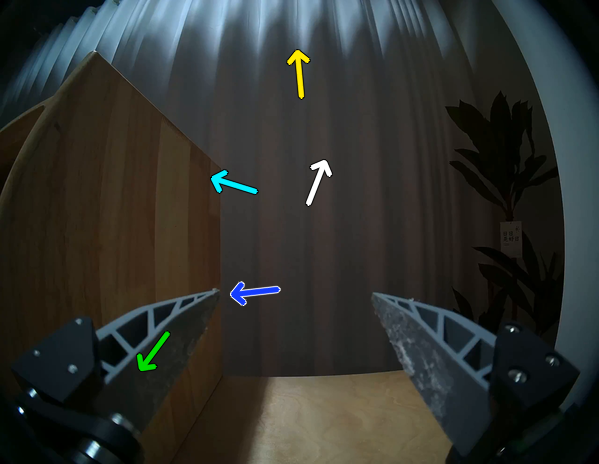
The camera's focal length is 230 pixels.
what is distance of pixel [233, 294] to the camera 90.9 centimeters.
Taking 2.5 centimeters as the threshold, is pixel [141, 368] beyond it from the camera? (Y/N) Y.
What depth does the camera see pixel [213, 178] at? 36.4 centimeters.
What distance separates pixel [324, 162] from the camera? 95.8 centimeters.
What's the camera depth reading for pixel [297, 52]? 100.8 centimeters.
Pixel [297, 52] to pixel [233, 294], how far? 115.9 centimeters.
